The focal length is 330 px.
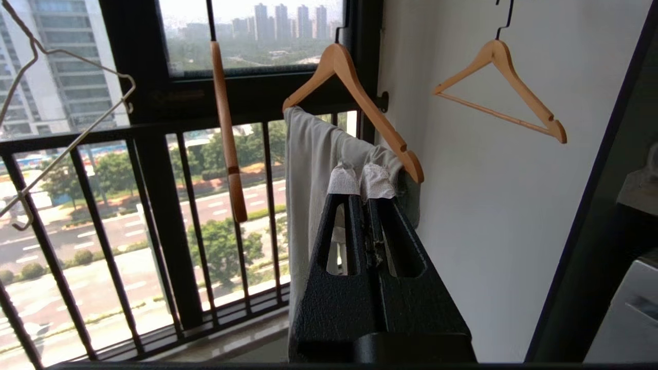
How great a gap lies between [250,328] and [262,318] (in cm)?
5.9

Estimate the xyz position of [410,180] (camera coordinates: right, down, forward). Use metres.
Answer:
(0.112, -0.007, 0.475)

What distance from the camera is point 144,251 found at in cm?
108.5

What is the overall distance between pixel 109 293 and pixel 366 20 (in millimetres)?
1249

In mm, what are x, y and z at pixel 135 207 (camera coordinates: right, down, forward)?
(-607, 68, 1016)

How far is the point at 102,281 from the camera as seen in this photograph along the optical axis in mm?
1063

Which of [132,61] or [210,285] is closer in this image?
[132,61]

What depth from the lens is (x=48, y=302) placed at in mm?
1012

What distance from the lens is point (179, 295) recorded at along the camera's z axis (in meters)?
1.17

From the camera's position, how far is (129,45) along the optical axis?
32.13 inches

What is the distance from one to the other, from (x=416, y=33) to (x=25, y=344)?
1573 millimetres

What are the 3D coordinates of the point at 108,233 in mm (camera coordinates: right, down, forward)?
(-687, 148, 1009)

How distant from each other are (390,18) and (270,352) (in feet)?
4.42

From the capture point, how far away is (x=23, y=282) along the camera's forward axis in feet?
3.14

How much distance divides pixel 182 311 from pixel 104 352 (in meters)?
0.28

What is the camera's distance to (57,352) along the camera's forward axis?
1.08 metres

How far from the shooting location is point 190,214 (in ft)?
3.59

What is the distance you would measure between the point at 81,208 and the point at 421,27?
1148mm

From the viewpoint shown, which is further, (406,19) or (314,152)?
(406,19)

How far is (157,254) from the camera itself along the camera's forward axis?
1.10 m
